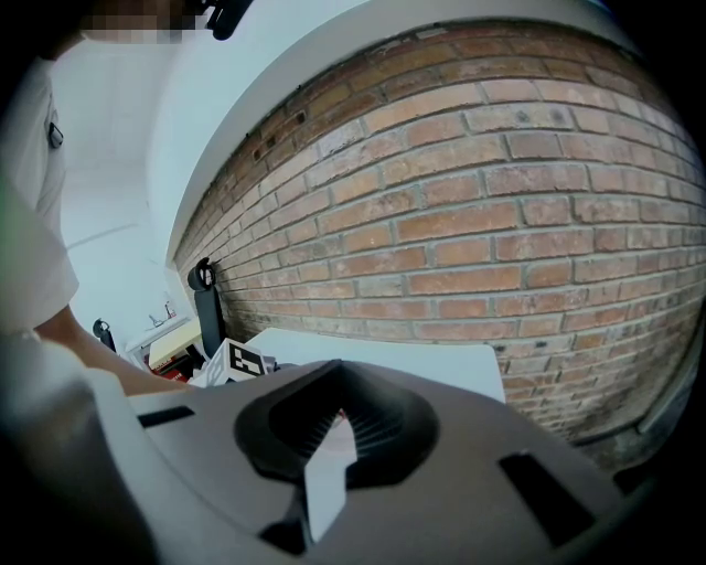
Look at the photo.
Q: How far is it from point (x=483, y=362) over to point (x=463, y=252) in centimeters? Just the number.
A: 22.5
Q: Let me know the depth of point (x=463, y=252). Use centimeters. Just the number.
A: 27.5
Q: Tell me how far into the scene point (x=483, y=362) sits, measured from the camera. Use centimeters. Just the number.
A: 26.4
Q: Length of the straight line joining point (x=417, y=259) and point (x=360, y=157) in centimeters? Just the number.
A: 24.3
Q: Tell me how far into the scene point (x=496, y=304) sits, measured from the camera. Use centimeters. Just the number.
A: 27.1
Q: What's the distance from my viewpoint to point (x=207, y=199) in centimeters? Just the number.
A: 62.5
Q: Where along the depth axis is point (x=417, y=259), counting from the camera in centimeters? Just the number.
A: 32.3
